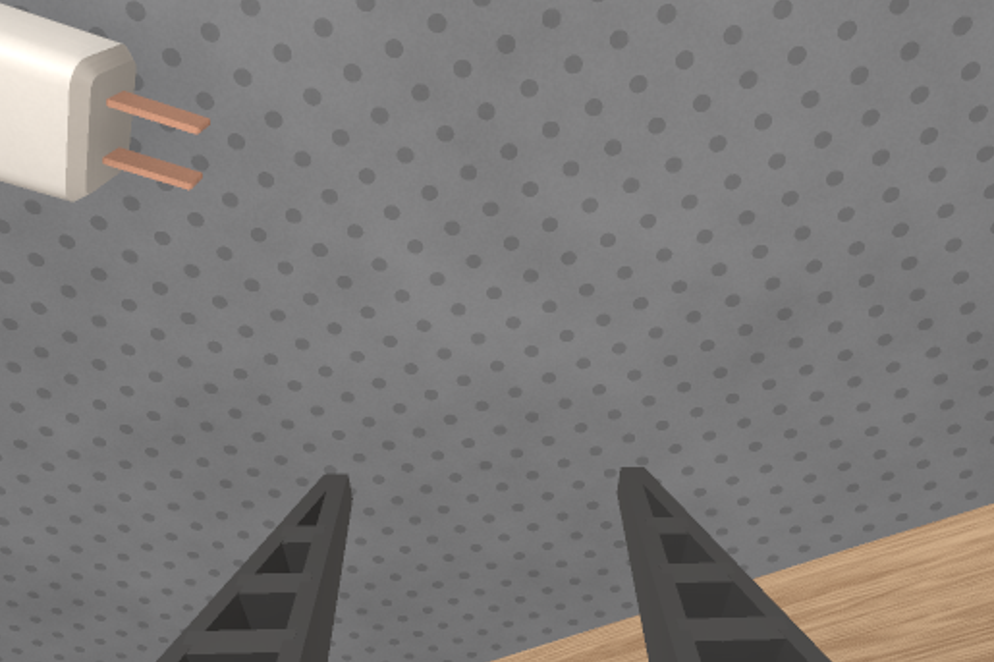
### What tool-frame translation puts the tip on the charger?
left: 7.9 cm, up: 7.5 cm, forward: 2.5 cm

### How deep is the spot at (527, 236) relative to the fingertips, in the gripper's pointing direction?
4.4 cm

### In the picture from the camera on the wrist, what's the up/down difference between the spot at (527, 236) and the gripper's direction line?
up: 3.5 cm

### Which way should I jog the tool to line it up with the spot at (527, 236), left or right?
right

